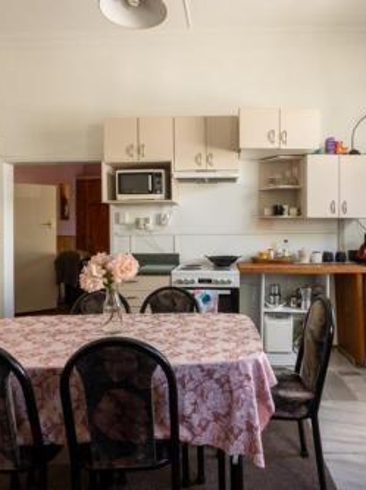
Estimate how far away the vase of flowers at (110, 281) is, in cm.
176.6
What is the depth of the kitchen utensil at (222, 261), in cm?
365.4
